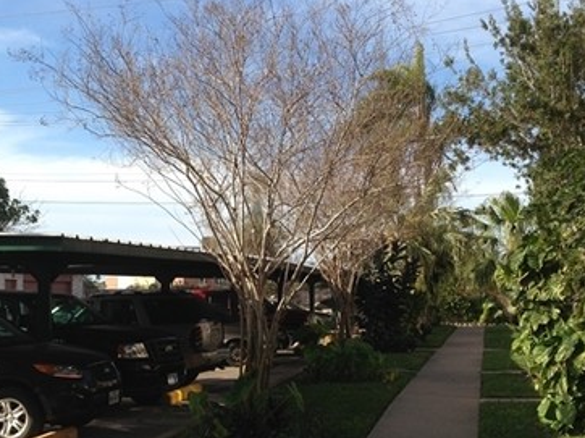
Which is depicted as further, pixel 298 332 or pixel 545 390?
pixel 298 332

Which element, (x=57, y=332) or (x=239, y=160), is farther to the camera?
(x=57, y=332)

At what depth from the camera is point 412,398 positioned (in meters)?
15.3

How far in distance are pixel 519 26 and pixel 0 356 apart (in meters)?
9.74

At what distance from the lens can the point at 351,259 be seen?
22.1m

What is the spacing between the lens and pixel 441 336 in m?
34.9

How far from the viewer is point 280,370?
2064 cm

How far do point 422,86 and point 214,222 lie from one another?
20.1ft

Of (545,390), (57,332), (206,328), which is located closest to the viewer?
(545,390)

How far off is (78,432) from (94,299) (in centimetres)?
600

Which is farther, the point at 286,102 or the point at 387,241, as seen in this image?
the point at 387,241

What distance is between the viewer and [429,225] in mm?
27694

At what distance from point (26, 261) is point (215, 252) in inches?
139

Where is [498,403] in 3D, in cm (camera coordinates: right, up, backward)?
(302, -270, -1419)

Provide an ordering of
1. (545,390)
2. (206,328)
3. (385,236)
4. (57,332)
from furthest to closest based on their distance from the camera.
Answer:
(385,236), (206,328), (57,332), (545,390)

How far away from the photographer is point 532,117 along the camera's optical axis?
15.8 metres

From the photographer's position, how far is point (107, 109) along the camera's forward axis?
1131 centimetres

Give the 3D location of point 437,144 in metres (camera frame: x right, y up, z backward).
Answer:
(2.46, 1.26, -16.78)

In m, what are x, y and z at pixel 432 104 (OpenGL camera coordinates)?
(2.54, 2.08, -17.97)

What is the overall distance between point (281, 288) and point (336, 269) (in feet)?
31.5

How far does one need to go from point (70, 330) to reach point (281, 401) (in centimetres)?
528

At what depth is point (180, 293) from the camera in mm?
18677

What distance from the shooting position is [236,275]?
36.9ft
